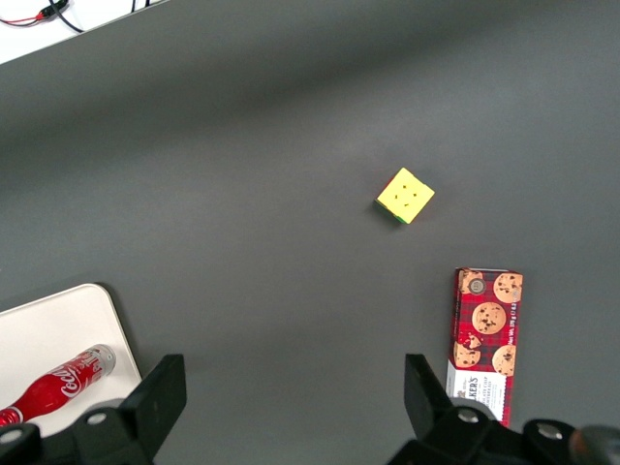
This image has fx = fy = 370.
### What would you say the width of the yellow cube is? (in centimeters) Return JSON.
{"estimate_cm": 5.6}

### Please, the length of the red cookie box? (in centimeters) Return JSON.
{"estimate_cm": 19.4}

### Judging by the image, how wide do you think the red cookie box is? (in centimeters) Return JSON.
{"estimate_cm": 9.1}

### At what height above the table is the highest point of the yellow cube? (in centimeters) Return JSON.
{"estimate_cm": 5.8}

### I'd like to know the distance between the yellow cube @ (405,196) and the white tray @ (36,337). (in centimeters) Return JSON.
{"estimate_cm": 64.4}

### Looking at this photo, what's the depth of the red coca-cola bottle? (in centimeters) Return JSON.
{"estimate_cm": 49.6}

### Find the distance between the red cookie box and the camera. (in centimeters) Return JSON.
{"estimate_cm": 53.5}

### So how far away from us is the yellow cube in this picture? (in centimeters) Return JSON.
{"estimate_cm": 51.2}

